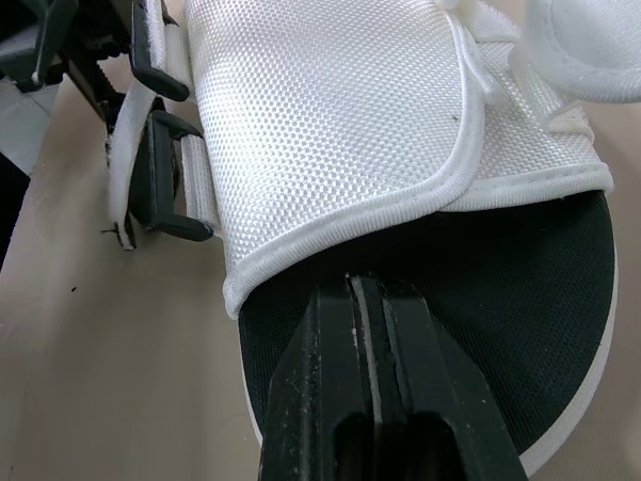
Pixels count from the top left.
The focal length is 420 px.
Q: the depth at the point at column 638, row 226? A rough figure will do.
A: 4in
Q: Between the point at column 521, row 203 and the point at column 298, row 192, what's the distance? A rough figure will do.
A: 2in
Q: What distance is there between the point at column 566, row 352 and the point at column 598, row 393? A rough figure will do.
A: 1in
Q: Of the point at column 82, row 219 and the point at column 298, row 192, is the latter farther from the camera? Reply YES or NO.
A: NO
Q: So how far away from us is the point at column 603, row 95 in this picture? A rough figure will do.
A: 3in
